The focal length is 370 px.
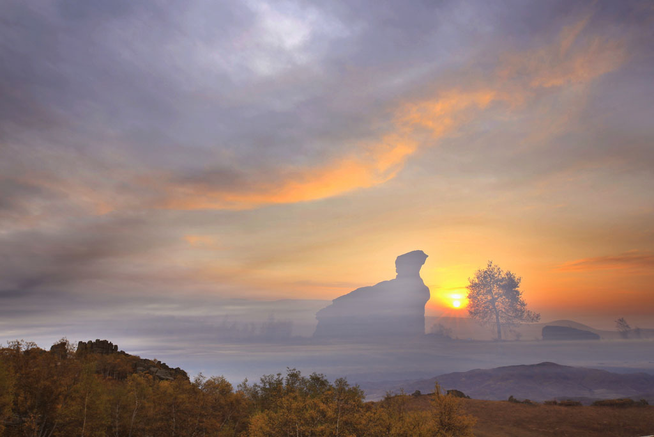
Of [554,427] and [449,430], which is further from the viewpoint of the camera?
[554,427]

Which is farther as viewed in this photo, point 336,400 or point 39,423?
point 39,423

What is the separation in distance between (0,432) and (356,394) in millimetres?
63995

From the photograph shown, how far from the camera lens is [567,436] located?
69.5 meters

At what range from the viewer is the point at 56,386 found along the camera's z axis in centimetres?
7950

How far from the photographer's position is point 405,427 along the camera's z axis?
5888 centimetres

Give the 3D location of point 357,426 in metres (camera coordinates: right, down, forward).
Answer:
(5.07, 33.98, 59.81)

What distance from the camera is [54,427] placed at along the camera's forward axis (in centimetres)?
7744

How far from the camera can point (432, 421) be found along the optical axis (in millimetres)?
64875

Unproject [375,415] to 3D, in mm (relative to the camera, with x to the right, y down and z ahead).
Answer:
(8107, 32638, 60625)

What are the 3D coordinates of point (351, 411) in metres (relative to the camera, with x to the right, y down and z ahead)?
(4.20, 32.98, 62.47)

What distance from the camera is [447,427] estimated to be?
62.8 meters

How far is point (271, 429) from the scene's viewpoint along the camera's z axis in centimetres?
6391

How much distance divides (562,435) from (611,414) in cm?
1797

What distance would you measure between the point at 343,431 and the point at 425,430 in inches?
522

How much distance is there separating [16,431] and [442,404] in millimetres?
83729

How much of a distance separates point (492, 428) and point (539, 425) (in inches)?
390

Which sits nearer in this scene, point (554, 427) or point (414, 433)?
point (414, 433)

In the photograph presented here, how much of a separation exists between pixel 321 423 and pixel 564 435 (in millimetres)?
47090

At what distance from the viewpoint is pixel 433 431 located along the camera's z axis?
61562mm

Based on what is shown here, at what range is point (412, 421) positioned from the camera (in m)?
61.5
